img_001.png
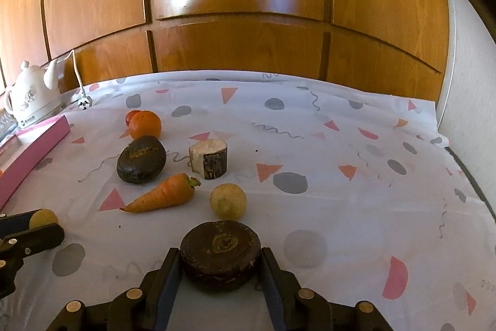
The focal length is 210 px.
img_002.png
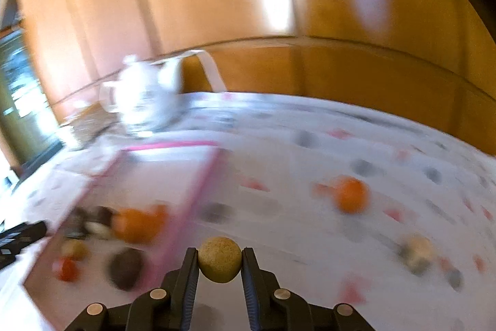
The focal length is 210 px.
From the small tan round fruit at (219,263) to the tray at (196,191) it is 5 in.
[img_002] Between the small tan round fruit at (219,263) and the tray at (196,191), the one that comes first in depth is the small tan round fruit.
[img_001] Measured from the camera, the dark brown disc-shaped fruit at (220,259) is 4 in away.
